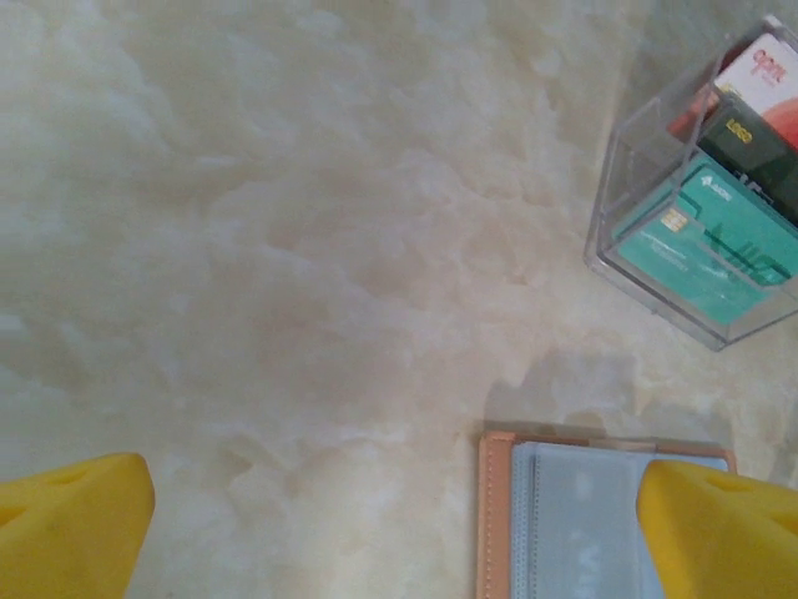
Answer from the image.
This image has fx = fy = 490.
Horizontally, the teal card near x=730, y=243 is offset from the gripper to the right.
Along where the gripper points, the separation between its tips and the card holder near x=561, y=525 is 6.7 centimetres.
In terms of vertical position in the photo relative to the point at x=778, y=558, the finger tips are further up.
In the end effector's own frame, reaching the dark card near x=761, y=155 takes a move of 18.1 centimetres right, 3.3 centimetres up and 17.9 centimetres forward.
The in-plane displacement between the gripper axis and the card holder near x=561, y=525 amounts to 6.7 centimetres right and 9.3 centimetres down.
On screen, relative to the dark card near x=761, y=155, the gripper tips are lower.
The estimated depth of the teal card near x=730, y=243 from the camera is 24.2 centimetres.
